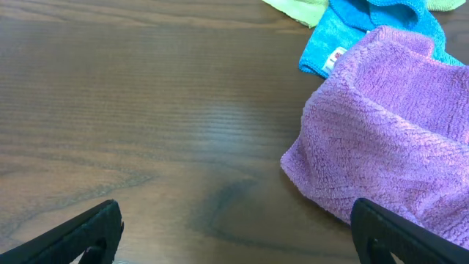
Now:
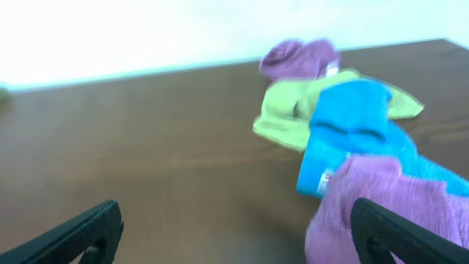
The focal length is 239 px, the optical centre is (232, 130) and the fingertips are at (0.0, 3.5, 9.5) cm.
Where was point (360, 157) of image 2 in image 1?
[390, 28]
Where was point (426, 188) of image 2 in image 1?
[454, 74]
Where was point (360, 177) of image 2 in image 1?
[386, 47]
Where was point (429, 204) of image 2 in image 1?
[450, 91]
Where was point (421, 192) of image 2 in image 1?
[446, 79]
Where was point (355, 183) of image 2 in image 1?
[378, 53]
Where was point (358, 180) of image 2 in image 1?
[384, 50]
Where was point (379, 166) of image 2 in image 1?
[409, 43]
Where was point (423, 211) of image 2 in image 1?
[440, 98]
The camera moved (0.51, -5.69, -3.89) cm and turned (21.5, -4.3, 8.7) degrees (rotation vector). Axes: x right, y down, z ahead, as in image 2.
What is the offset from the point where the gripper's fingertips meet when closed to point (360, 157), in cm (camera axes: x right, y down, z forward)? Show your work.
Same point in image 1: (390, 28)
Lens distortion: small
With the camera's turn undone = (390, 28) rotated by (-21.5, 4.3, -8.7) degrees = (389, 98)
Disparity in y = 98 - 157 = -59 px
Pixels from centre = 98 - 130 = -32 px
Depth = (focal length * move down - pixels from centre * move ahead) / disparity = (239 * (-5.69) - (-32) * (-3.89)) / (-59) = (-1359.91 - 124.48) / (-59) = -1484.39 / (-59) = 25.2 cm
Right of the camera ~ 13.7 cm
Down from the camera ~ 2.8 cm
Offset = (right, down, depth) - fingertips = (13.7, 2.8, 25.2) - (0.0, 3.5, 9.5) = (13.7, -0.7, 15.7) cm
Between the fingers? no
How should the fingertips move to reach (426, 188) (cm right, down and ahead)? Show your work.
Same point in image 1: (454, 74)
Lens distortion: small
With the camera's turn undone = (454, 74) rotated by (-21.5, 4.3, -8.7) degrees = (474, 128)
Disparity in y = 128 - 188 = -60 px
Pixels from centre = 128 - 130 = -2 px
Depth = (focal length * move down - pixels from centre * move ahead) / disparity = (239 * (-5.69) - (-2) * (-3.89)) / (-60) = (-1359.91 - 7.78) / (-60) = -1367.69 / (-60) = 22.8 cm
Right of the camera ~ 18.8 cm
Down from the camera ~ 5.5 cm
Offset = (right, down, depth) - fingertips = (18.8, 5.5, 22.8) - (0.0, 3.5, 9.5) = (18.8, 2.0, 13.3) cm
Between the fingers? no
